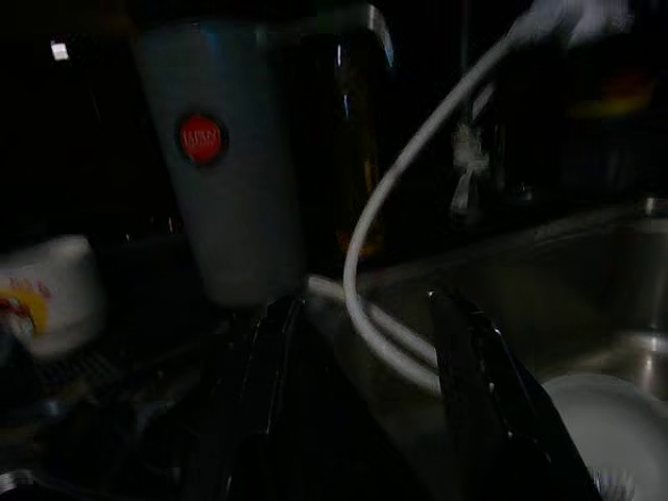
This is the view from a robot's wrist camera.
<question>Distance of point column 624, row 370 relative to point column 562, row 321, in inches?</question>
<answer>4.0 inches</answer>
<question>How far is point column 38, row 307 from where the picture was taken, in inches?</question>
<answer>13.0 inches</answer>
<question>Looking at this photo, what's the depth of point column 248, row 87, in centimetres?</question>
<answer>33.2 centimetres</answer>
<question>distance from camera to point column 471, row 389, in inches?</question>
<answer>3.0 inches</answer>
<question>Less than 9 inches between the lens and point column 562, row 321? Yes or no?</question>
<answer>no</answer>
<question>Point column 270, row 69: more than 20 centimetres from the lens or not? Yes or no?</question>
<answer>yes</answer>
